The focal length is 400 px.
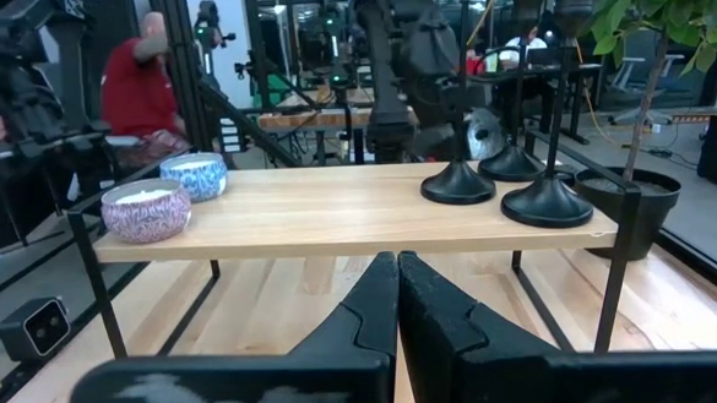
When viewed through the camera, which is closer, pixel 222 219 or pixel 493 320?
pixel 493 320

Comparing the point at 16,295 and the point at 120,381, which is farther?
the point at 16,295

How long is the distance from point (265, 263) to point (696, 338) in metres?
0.492

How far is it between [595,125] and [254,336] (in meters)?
4.718

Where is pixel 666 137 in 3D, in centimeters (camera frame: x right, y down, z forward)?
(299.3, -62.0, 380.1)

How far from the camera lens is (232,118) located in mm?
742

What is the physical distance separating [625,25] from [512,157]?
0.601 feet

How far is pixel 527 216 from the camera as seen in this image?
30.2 centimetres

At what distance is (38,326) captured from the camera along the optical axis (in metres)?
0.388

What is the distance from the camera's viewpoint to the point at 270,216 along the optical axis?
13.54 inches

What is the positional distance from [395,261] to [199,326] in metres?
0.402

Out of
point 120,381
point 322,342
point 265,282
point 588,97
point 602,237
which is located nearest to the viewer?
point 120,381

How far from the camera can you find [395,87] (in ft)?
2.267

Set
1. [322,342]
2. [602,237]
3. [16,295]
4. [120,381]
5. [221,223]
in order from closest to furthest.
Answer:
[120,381] < [322,342] < [602,237] < [221,223] < [16,295]

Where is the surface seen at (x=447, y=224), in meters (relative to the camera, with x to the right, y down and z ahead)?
(0.069, 0.018, 0.308)

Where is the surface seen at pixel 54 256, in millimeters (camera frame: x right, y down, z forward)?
(-1764, 321, 2334)

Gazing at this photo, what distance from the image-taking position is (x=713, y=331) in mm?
379

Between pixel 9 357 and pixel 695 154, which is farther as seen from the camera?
pixel 695 154

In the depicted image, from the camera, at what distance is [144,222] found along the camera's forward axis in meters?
0.295

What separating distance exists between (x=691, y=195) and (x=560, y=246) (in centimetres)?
343.1

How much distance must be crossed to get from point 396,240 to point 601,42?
370 millimetres

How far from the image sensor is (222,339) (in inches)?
16.31

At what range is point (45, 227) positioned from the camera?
2732 mm
